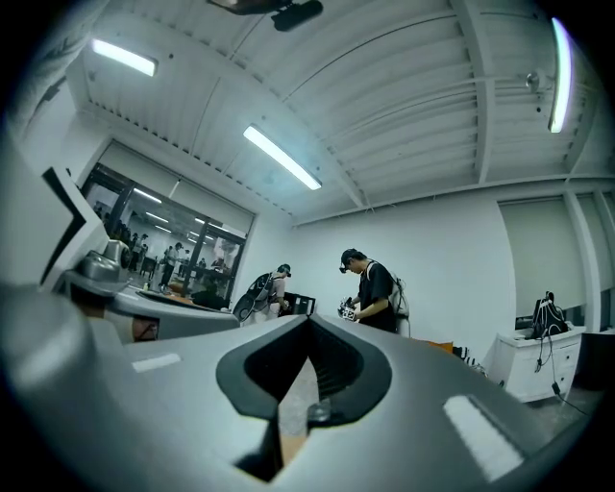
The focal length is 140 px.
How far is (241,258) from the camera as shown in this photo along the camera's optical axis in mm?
2985

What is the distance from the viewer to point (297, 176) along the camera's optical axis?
1810 millimetres

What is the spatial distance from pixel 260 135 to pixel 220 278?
8.743 ft

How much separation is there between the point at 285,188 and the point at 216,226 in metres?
1.62

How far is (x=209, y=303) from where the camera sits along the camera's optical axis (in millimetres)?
2436

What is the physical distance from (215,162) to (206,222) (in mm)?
1167

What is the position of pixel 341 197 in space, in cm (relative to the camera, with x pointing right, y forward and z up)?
(57.3, 259.4, 88.2)

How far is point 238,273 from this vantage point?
2.88 meters

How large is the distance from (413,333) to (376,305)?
43.93 inches

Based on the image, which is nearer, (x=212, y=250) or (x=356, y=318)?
(x=356, y=318)

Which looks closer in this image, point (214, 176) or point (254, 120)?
point (254, 120)

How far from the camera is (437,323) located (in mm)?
1279

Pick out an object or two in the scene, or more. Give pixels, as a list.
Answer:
- glazed partition [163,230]

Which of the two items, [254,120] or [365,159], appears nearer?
[254,120]

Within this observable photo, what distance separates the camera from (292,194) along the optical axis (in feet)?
9.26

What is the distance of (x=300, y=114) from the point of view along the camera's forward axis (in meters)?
1.29

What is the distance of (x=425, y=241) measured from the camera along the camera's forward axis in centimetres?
171.5

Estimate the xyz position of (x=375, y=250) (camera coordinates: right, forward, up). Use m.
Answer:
(1.027, 2.206, -0.083)
